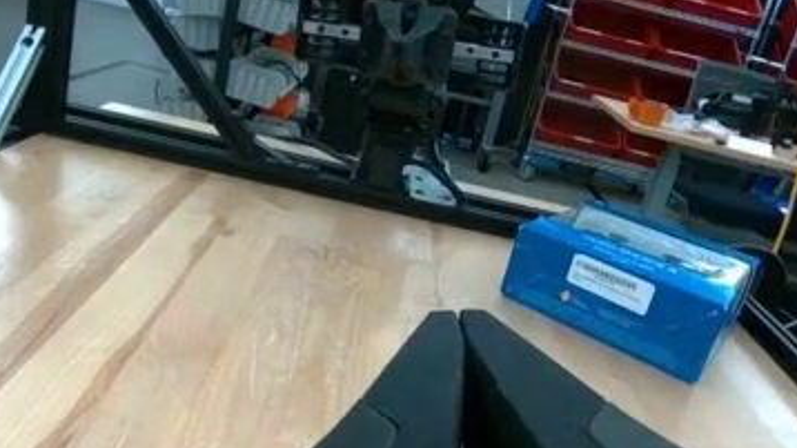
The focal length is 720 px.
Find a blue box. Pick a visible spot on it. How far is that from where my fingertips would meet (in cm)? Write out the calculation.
Where the fingertips would meet: pixel (447, 337), depth ≈ 10.9 cm
Blue box: pixel (631, 279), depth ≈ 54.0 cm
Forward = object depth - fingertip depth = 54.0 - 10.9 = 43.1 cm
Right of the fingertips ≈ 18.0 cm
Down from the fingertips ≈ 3.0 cm
Distance = sqrt(forward^2 + right^2 + down^2) = sqrt(43.1^2 + 18.0^2 + 3.0^2) = 46.8 cm
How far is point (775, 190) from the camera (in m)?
2.99
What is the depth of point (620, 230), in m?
0.63
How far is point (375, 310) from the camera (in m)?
0.52
